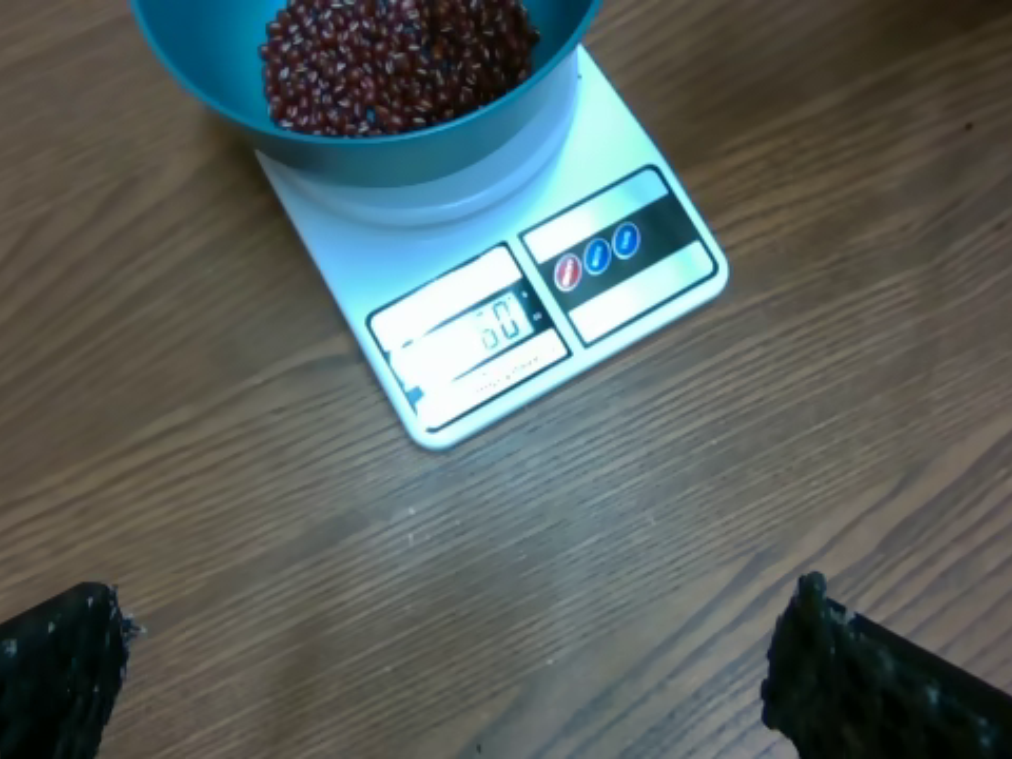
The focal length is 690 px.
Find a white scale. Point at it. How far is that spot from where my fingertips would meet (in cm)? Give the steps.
Where the fingertips would meet: at (451, 623), depth: about 9.5 cm
White scale: at (504, 270), depth: about 28.5 cm
Ahead = object depth - fingertip depth = 28.5 - 9.5 = 19.0 cm
Right of the fingertips: about 2.0 cm
Down from the fingertips: about -8.0 cm
Straight-line distance = sqrt(ahead^2 + right^2 + down^2) = sqrt(19.0^2 + 2.0^2 + (-8.0)^2) = 20.7 cm
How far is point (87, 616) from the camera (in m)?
0.087
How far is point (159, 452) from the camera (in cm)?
29.3
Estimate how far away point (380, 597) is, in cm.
27.6
